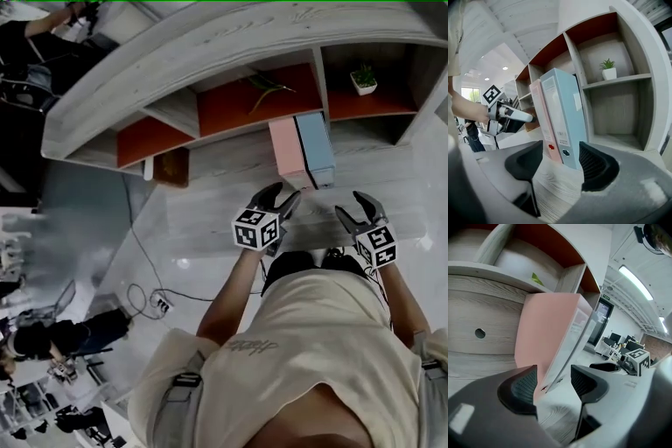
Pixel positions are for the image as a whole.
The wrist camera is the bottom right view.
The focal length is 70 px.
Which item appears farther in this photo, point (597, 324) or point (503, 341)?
point (597, 324)

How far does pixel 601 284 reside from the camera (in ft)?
1.508

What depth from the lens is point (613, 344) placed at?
7.774ft

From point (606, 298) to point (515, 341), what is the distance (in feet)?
11.092

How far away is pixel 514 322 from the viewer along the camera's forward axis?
24.9 cm

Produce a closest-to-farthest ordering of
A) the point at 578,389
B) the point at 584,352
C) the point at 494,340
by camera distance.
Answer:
the point at 578,389
the point at 494,340
the point at 584,352

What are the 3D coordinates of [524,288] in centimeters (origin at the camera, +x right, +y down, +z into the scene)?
(-11.5, -15.8, 16.7)

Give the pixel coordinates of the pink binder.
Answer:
(548, 329)

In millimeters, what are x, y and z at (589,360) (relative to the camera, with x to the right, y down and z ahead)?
(1134, 923, 2367)

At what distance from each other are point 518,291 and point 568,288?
0.201m

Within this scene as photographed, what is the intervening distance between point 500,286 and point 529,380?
0.942 ft

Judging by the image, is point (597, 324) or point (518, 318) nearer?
point (518, 318)

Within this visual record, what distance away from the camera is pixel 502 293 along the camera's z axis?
158 mm

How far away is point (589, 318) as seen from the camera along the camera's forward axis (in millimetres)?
133

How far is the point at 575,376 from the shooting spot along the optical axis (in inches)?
3.14

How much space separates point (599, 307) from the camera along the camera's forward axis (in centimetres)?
306.5

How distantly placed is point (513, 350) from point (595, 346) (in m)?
3.922

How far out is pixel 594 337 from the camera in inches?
137.35
